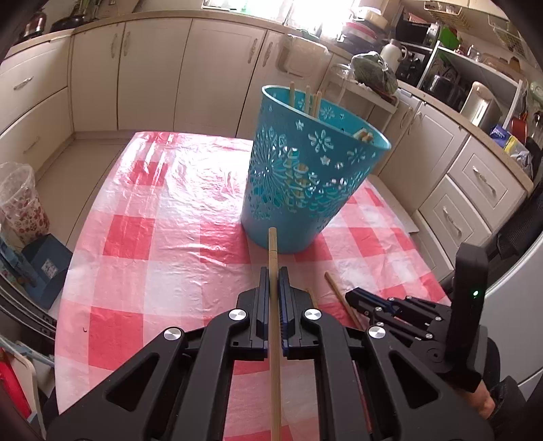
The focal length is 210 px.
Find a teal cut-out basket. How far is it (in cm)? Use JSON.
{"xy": [308, 164], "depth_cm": 15.0}
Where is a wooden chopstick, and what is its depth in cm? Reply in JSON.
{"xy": [276, 380], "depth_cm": 9.0}
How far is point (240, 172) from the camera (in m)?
0.325
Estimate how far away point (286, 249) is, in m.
0.235
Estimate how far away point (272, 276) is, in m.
0.121
